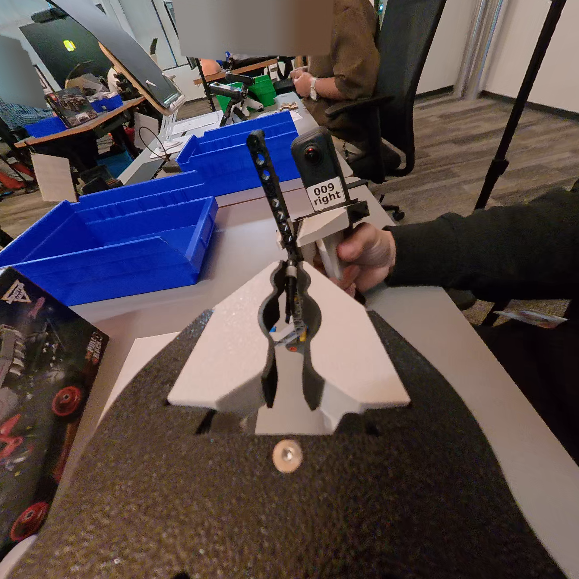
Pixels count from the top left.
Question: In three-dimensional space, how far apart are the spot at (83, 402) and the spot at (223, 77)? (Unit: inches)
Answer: About 106.5 inches.

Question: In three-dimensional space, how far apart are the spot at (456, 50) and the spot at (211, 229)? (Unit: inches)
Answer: About 162.7 inches.

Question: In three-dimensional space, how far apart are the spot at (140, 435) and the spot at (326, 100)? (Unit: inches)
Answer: About 50.8 inches.

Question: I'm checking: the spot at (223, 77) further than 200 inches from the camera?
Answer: Nope.

